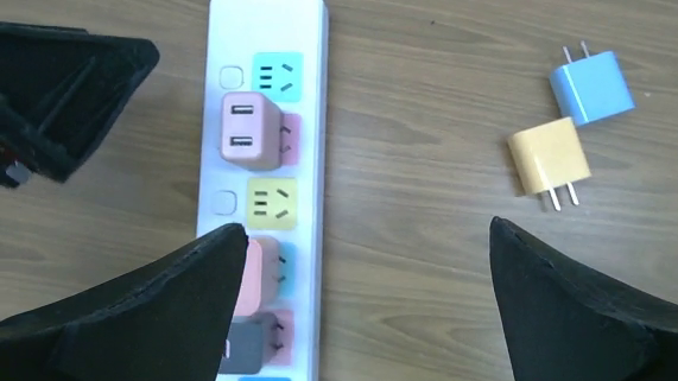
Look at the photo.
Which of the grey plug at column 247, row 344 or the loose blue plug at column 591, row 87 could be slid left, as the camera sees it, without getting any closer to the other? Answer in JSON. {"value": "the grey plug"}
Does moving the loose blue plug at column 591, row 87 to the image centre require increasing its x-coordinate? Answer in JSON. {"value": "no"}
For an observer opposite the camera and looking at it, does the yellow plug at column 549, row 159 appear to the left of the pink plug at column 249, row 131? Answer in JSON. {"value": "yes"}
